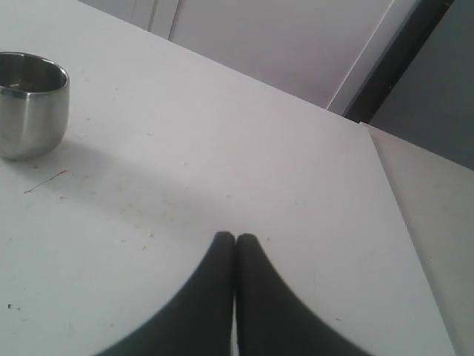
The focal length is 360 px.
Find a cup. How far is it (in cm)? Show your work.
Position in the image: (29, 104)
Endpoints: (34, 55), (34, 156)
Span in the image = 156 − 55 = 101 px
Physical span ≈ 9.2 cm
Depth = focal length × physical span ÷ span in the image = 360 × 9.2 ÷ 101 = 32.8 cm
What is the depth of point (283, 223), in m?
0.42
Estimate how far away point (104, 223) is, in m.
0.33
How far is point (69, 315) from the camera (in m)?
0.26
